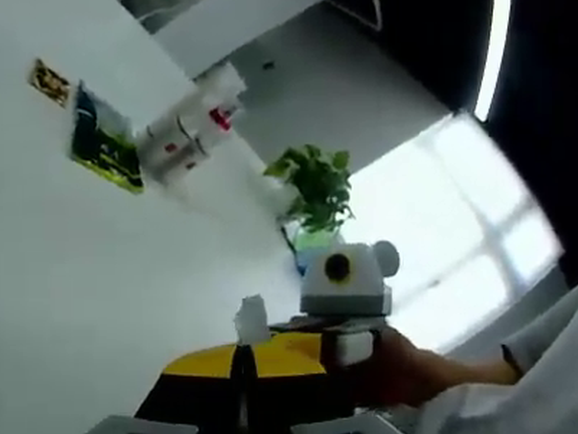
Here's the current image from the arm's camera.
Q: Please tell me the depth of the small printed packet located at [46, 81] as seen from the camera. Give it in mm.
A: Maybe 252 millimeters.
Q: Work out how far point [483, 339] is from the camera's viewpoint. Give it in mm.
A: Estimated at 1918 millimeters.
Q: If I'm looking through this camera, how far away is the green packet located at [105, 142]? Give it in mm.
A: About 322 millimeters from the camera.
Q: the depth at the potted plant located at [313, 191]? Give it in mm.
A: The camera is 1164 millimeters from the potted plant located at [313, 191].
